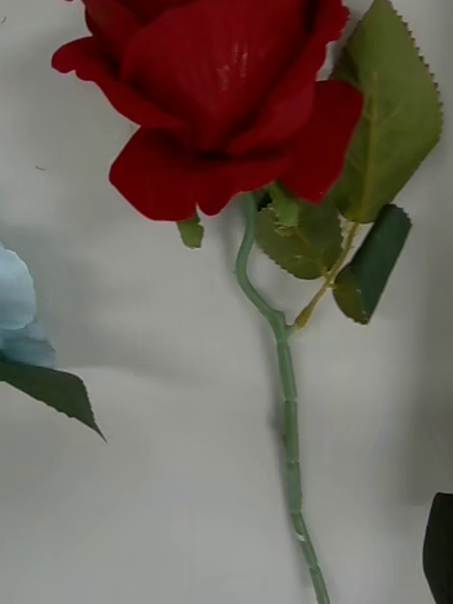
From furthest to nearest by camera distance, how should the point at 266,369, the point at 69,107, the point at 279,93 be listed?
the point at 266,369 → the point at 69,107 → the point at 279,93

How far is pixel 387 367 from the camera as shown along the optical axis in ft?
0.736

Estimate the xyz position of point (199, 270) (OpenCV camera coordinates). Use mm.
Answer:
(-11, -13, 202)

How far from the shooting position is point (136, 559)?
261 mm

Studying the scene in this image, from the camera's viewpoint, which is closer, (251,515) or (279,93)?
(279,93)

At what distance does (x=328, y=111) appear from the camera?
0.166 meters

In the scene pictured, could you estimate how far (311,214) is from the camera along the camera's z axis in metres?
0.188

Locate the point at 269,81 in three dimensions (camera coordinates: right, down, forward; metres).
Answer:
(0.010, -0.053, 0.119)

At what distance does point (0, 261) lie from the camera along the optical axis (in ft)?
0.542

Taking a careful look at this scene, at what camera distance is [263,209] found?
18.9 centimetres

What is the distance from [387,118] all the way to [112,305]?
12.6cm

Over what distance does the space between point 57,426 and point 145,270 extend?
0.279 feet

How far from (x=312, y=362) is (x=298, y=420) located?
3.0cm

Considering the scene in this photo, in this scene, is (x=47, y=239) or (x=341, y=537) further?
(x=341, y=537)

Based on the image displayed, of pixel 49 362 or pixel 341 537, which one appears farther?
pixel 341 537

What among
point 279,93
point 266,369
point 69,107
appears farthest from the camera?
point 266,369

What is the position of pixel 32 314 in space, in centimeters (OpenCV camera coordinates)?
(-6.9, 0.4, 17.7)

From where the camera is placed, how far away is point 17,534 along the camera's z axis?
9.87 inches

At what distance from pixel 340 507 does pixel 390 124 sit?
0.177 m

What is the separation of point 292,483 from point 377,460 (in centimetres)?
4.0

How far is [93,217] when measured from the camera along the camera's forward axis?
19.1 cm

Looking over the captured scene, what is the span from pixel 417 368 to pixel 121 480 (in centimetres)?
14.2

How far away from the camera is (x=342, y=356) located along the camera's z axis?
0.726 feet
